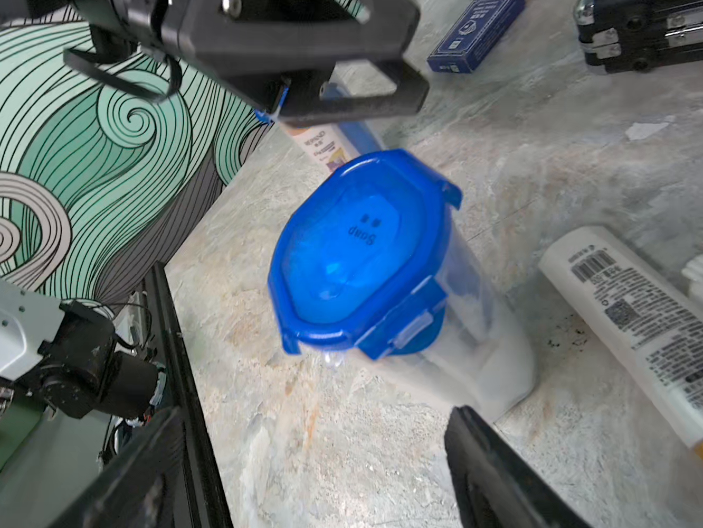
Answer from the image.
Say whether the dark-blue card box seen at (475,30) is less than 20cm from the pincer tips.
Nope.
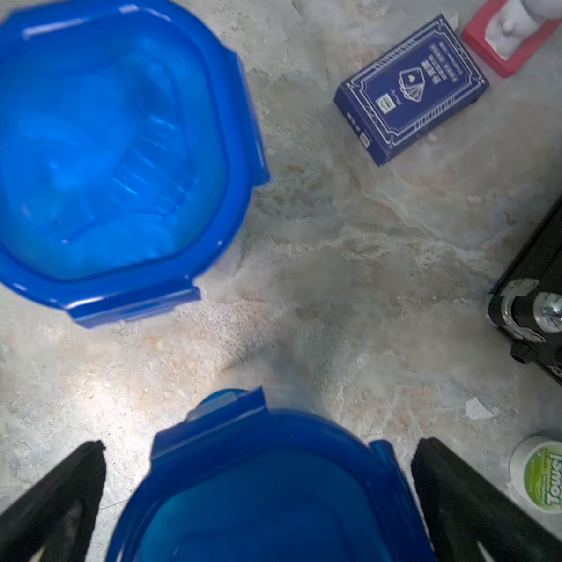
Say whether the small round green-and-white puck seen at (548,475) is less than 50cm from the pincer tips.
Yep.
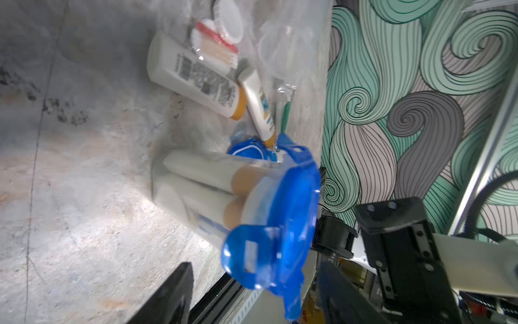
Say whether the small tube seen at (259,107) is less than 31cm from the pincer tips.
Yep.
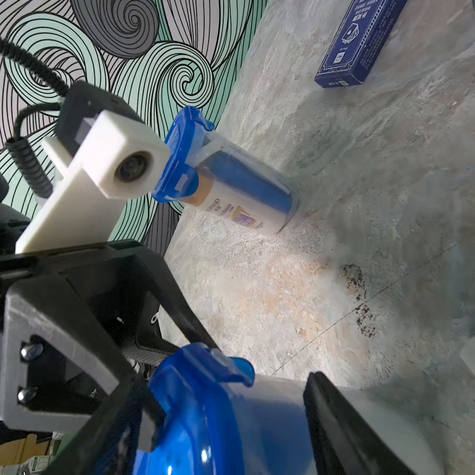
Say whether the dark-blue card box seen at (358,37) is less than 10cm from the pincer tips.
Nope.
